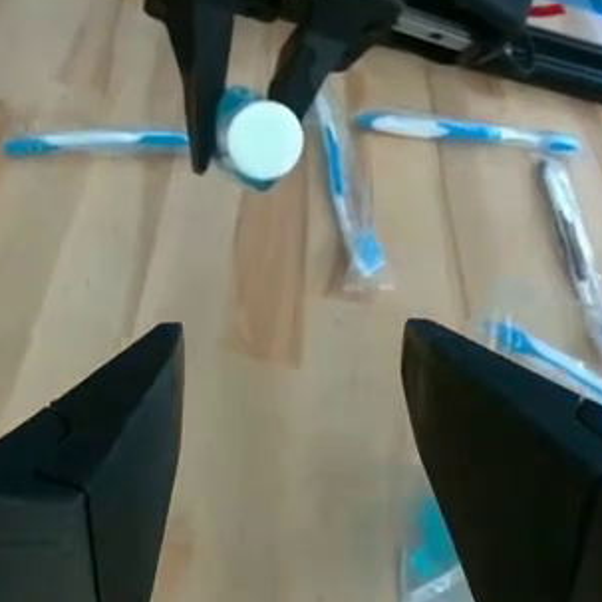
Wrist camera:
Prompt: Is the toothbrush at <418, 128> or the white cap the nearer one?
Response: white cap

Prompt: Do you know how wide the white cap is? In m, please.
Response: 0.022

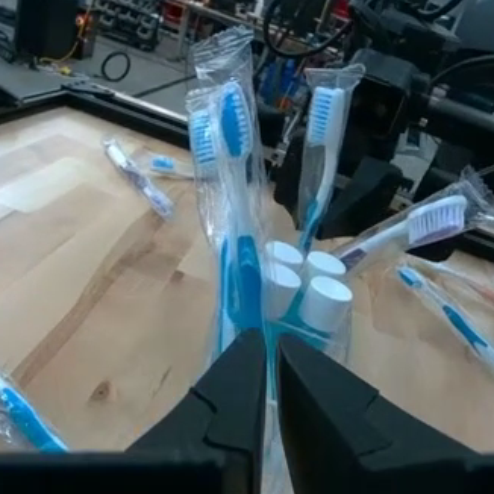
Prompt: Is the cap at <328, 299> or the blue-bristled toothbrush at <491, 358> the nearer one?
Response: cap

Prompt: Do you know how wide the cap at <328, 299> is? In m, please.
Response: 0.022

